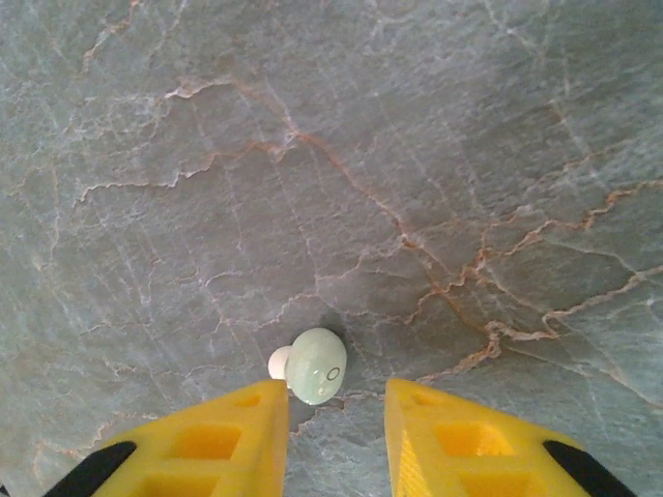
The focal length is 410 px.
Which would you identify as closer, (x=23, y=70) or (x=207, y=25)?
(x=207, y=25)

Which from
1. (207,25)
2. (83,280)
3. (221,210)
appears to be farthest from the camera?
(83,280)

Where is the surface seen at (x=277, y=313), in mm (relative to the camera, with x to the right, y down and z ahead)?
(-18, 20, 122)

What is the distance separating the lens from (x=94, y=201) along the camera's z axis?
5.63 inches

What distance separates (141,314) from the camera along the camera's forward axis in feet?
0.514

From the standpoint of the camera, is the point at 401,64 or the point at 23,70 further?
the point at 23,70

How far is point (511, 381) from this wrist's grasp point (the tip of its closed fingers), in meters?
0.041

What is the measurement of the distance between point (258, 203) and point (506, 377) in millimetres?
76

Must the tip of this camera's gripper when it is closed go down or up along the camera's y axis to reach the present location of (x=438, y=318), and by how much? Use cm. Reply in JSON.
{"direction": "up", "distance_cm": 1.8}

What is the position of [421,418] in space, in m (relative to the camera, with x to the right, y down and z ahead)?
(0.015, 0.030, 0.071)

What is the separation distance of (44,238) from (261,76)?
135 millimetres

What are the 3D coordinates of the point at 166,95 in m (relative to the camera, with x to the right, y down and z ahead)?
(-0.046, -0.041, 0.110)

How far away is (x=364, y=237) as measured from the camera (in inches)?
3.86

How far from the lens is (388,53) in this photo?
0.080 metres

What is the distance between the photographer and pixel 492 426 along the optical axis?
0.069m

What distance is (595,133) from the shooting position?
0.227 feet

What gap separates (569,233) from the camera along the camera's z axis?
7.7 centimetres

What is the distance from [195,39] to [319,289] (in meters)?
0.070

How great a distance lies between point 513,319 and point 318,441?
0.270 ft

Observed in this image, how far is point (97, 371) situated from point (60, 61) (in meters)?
0.140

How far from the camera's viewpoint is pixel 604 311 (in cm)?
7.9

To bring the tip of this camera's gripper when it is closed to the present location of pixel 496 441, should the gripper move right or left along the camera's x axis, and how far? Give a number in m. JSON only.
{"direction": "right", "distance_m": 0.027}

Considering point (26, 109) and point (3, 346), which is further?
point (3, 346)

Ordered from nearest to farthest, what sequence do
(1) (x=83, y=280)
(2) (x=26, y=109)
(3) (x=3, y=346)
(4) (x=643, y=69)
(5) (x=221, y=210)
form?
1. (4) (x=643, y=69)
2. (5) (x=221, y=210)
3. (2) (x=26, y=109)
4. (1) (x=83, y=280)
5. (3) (x=3, y=346)

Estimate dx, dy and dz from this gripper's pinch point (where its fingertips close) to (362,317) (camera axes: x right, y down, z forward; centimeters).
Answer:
(0.7, -1.6, 1.4)

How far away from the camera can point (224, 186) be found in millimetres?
112
